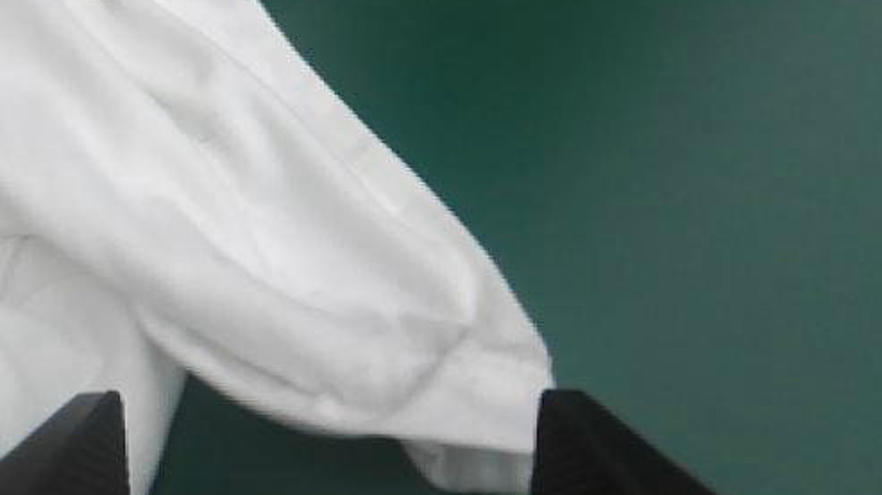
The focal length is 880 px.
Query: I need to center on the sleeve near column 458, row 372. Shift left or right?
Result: Right.
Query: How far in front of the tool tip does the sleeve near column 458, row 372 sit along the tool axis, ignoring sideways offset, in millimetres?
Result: 79 millimeters.
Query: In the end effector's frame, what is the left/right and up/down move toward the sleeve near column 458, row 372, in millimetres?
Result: 33 millimeters right, 33 millimeters down.
